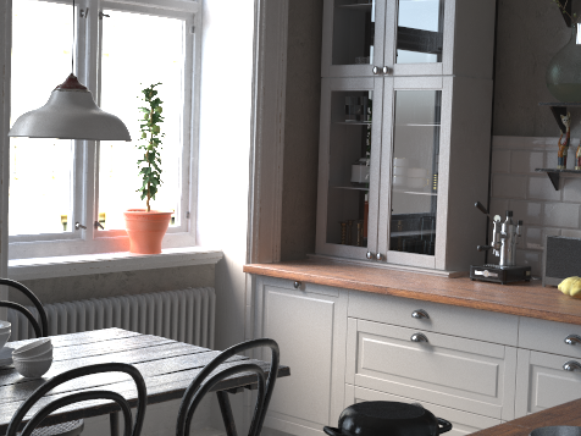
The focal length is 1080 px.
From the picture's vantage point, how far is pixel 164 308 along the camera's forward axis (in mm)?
5104

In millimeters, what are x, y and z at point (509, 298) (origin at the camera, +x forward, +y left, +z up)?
(4404, -888, -326)

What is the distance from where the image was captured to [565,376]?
414 cm

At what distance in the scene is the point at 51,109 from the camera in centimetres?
323

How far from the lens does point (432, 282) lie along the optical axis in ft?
15.8

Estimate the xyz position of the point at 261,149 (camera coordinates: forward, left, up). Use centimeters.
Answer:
(526, 14, 33)

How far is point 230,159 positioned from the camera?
5336mm

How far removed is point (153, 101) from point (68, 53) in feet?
14.2

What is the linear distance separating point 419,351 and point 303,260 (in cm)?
106

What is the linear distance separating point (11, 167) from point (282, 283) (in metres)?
4.42

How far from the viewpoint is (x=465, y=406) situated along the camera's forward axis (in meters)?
4.44

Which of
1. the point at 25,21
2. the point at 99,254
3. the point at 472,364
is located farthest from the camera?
the point at 25,21

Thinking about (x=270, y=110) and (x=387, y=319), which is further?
(x=270, y=110)

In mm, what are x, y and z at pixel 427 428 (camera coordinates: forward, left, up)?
(1771, -223, -342)

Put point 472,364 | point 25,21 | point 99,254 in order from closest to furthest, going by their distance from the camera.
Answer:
point 472,364 → point 99,254 → point 25,21

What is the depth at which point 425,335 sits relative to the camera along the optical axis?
457 centimetres

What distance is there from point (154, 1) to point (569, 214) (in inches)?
86.9

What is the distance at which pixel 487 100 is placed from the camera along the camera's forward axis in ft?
17.0

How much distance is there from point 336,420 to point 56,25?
17.5 ft

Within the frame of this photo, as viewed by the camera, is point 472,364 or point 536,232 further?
point 536,232

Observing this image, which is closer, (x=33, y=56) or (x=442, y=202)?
(x=442, y=202)

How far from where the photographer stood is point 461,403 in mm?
4455

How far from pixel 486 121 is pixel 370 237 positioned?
31.2 inches
